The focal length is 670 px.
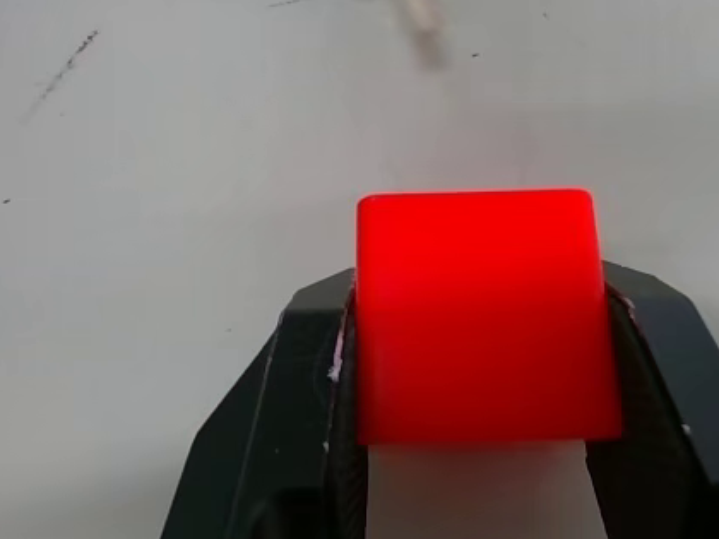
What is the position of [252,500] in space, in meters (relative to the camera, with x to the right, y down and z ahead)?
(-0.009, 0.020, 0.060)

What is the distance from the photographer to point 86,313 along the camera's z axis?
0.11m

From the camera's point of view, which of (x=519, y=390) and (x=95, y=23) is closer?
(x=519, y=390)

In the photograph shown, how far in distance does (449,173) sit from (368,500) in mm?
52

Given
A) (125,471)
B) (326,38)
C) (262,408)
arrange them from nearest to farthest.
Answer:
(262,408) → (125,471) → (326,38)

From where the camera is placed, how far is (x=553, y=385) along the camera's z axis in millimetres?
74

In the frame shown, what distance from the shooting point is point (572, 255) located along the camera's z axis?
0.256 feet

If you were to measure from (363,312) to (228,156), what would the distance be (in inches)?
1.82

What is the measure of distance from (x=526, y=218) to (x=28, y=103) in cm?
9.0

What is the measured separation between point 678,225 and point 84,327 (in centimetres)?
9.4

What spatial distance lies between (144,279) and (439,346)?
5.2 centimetres

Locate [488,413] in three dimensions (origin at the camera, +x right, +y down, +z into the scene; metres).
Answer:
(0.014, 0.016, 0.074)

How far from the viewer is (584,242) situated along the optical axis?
0.08m

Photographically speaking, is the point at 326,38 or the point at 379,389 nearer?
the point at 379,389

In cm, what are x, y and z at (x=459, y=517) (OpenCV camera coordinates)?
(1.3, 3.2, 8.8)

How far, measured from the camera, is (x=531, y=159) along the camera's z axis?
0.11m

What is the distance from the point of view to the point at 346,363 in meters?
0.07

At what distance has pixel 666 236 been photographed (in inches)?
4.06

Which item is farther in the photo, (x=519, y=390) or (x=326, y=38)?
(x=326, y=38)

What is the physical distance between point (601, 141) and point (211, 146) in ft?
0.21

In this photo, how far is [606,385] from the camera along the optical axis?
0.241ft

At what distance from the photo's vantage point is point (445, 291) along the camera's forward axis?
7.9 centimetres

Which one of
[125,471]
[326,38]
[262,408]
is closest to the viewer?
[262,408]
